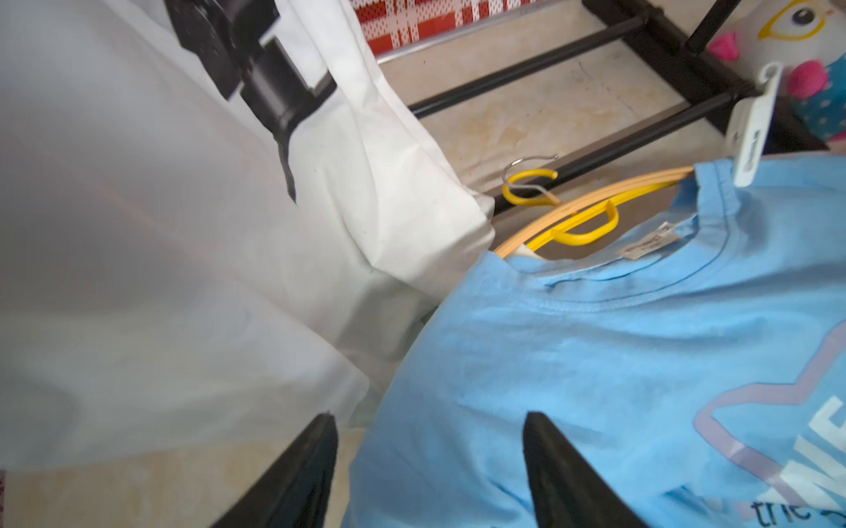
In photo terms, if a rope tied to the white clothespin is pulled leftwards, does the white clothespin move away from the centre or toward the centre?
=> toward the centre
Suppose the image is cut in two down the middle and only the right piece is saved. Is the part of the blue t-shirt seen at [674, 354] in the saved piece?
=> yes
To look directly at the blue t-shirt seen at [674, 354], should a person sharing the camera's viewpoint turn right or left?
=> right
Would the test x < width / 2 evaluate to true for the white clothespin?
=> no
